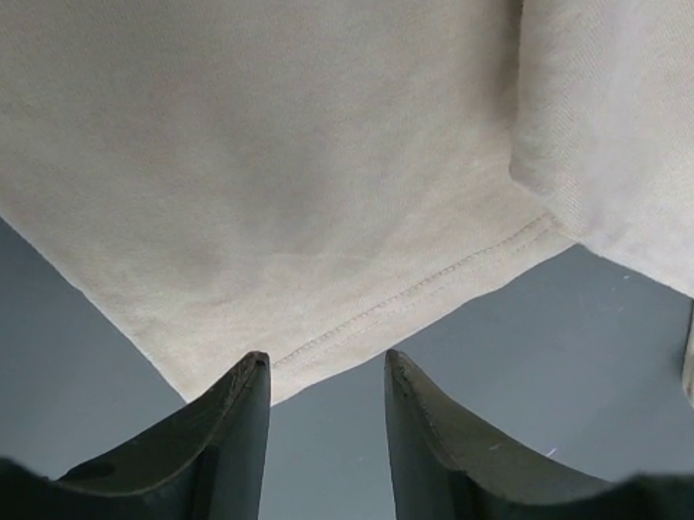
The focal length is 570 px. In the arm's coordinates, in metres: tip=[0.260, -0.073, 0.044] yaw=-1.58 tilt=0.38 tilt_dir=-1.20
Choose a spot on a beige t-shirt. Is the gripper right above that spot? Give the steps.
Beige t-shirt: at (257, 132)
Where the gripper would land: (289, 289)
Offset right in the picture ≈ -0.005 m
Offset up in the picture ≈ 0.053 m
Picture right, in the arm's axes = (cos(yaw), sin(yaw)) = (cos(-1.58), sin(-1.58)) = (-0.009, -1.000)
Picture up, in the arm's axes = (-sin(yaw), cos(yaw)) = (1.000, -0.009)
Move = offset right * picture right + offset up * picture up = -0.005 * (-0.009, -1.000) + 0.053 * (1.000, -0.009) = (0.053, 0.005) m
Goal = tip + move = (0.260, -0.073) + (0.053, 0.005) = (0.313, -0.068) m
Length of the move = sqrt(0.053^2 + 0.005^2) = 0.053 m
Lined up (within 0.02 m)? 0.053 >= 0.02, so no
